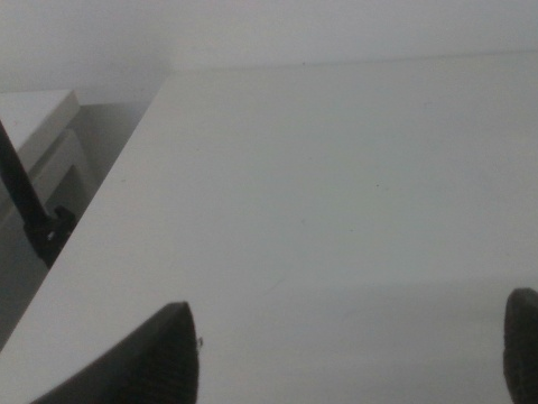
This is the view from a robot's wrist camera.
Distance of the black pole at column 48, row 230 from the lens in mm? Roughly is fine. Answer in JSON.
Answer: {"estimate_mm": 460}
State whether the black pole at column 48, row 230 appears left or right of the gripper. Answer in JSON.
Answer: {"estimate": "left"}
